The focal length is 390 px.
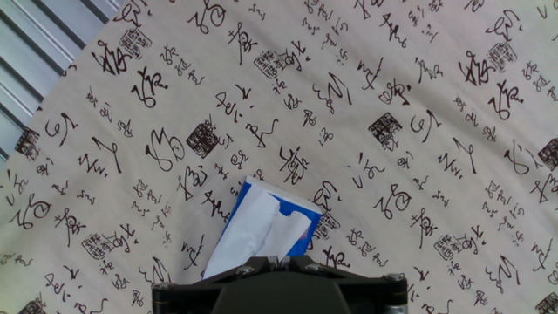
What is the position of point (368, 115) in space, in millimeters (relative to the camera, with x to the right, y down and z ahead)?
(102, -56, 466)

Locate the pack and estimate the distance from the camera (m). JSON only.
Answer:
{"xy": [300, 228], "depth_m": 0.425}

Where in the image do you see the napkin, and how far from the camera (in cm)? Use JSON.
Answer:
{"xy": [258, 230], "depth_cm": 41.2}

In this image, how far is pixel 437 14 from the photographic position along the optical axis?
45.8 cm

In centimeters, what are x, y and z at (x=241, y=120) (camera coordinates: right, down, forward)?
(-4.9, -4.9, 46.3)

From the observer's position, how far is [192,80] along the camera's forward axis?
0.454 metres

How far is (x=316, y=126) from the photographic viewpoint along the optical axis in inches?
18.35

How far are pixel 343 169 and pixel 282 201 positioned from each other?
93 millimetres

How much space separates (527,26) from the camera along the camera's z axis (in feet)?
1.517

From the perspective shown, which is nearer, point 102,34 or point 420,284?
point 102,34

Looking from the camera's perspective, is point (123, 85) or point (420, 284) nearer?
point (123, 85)

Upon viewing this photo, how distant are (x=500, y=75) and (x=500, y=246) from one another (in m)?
0.207

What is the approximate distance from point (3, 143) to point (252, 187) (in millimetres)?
301

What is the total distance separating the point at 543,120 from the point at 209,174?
405mm

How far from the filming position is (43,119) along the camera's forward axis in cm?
45.4

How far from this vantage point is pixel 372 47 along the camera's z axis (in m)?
0.457

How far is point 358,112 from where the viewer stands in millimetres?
464

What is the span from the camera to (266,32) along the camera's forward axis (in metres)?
0.453
